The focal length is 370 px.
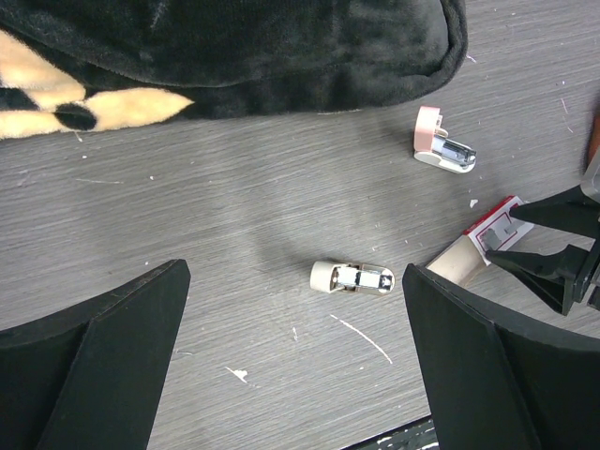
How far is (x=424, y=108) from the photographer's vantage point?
0.29 meters

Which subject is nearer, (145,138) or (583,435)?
(583,435)

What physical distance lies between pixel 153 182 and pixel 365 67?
20.1 centimetres

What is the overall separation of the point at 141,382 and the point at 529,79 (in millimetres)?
447

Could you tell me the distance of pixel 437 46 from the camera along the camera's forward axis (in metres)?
0.28

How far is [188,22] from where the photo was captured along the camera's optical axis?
210 millimetres

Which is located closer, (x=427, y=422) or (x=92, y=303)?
(x=92, y=303)

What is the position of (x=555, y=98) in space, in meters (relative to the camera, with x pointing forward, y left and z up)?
(0.389, -0.273, 0.136)

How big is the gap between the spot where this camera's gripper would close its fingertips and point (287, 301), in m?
0.19

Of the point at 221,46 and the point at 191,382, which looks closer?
the point at 221,46

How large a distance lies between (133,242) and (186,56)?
0.16 meters

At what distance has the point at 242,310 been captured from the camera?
327 mm

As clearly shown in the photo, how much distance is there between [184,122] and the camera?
31.9 centimetres

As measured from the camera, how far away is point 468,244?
14.30 inches

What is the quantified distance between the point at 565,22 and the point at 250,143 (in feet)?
1.20

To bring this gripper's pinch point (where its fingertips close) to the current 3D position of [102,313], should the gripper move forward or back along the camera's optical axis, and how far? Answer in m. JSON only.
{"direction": "back", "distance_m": 0.061}

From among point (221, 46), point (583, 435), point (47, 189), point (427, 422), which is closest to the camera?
point (583, 435)

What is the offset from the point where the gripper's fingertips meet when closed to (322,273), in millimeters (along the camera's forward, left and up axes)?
(120, -19, -17)

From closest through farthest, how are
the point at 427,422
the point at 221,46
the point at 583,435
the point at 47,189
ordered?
the point at 583,435 → the point at 221,46 → the point at 47,189 → the point at 427,422

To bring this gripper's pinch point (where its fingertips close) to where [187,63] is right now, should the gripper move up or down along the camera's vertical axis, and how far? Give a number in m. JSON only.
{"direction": "up", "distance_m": 0.123}

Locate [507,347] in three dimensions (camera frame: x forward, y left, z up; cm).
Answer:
(7.6, -4.4, -2.5)

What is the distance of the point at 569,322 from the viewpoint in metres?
0.39

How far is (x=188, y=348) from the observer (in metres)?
0.32

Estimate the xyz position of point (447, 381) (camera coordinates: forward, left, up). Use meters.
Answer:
(0.106, -0.043, -0.045)

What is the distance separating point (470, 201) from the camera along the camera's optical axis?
1.213ft

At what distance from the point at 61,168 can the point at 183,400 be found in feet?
0.73

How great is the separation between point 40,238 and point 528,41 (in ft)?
1.65
